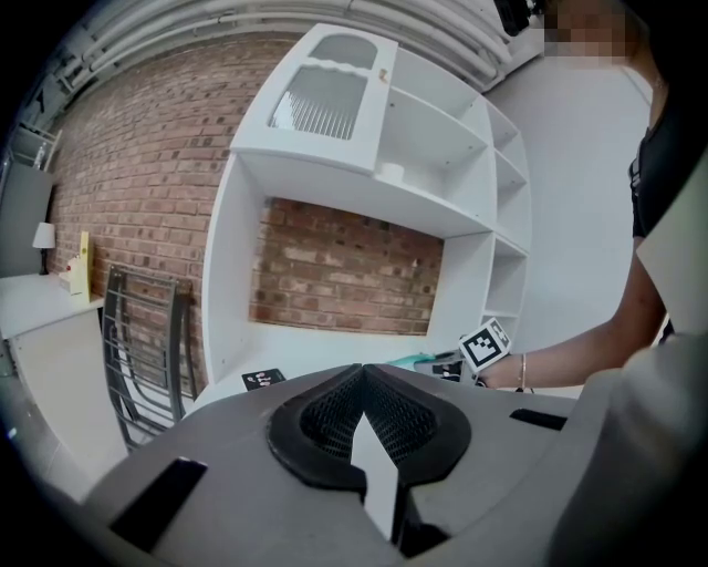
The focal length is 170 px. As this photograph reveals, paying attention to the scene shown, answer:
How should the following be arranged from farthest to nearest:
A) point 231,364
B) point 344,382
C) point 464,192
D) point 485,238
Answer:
point 464,192
point 485,238
point 231,364
point 344,382

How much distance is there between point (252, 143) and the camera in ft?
0.773

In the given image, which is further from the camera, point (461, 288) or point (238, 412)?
point (461, 288)

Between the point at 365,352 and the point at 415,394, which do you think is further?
the point at 365,352

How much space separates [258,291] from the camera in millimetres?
563

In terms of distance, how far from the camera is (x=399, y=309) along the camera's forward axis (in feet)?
2.371

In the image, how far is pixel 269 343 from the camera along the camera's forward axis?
0.511m

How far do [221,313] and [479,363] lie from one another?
21.01 inches

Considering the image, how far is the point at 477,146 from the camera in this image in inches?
16.70

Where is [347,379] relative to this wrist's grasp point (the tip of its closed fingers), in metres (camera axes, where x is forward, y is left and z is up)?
(-0.021, 0.015, -0.003)

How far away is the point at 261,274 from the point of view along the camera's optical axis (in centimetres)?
56.0

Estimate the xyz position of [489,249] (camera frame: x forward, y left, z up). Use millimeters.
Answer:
(435, -398, 101)

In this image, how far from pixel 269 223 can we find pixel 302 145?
362mm

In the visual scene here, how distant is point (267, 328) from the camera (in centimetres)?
50.8

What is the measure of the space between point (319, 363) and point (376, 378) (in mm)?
471

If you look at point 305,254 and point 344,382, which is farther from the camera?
point 305,254

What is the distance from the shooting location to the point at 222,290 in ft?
1.049

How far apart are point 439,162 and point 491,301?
0.650 metres

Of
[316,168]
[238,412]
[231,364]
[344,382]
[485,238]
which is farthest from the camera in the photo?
[485,238]

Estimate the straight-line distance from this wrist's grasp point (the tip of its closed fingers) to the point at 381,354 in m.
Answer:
0.564

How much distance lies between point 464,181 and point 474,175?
0.050m

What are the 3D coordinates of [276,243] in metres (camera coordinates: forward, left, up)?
(0.561, 0.302, 0.143)

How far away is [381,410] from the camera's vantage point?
0.081 m

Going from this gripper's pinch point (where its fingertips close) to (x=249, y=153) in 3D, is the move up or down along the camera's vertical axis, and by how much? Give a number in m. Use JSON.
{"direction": "up", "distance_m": 0.311}

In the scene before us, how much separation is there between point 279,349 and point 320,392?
549 mm

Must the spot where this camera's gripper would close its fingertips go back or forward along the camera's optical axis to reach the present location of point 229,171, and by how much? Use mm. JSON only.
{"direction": "forward", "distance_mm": 134}

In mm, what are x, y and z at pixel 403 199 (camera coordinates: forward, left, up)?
(391, -110, 209)
